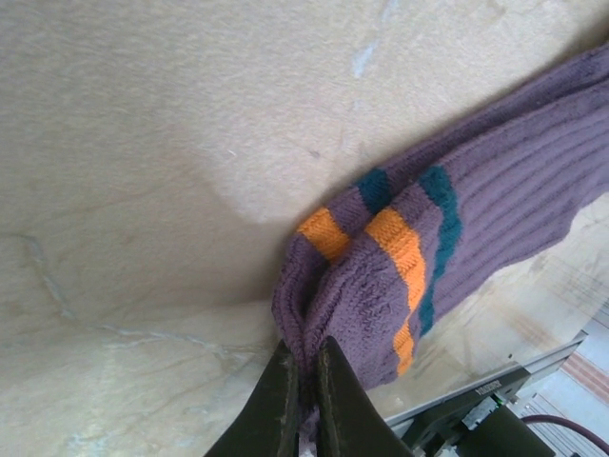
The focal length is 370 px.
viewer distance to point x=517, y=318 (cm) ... 27.6
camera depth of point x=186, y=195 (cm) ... 7.9
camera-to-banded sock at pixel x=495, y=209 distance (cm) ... 13.7
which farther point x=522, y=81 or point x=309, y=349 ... point x=522, y=81
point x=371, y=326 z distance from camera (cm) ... 10.7
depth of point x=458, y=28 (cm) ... 9.4
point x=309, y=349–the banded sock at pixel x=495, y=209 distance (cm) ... 9.3
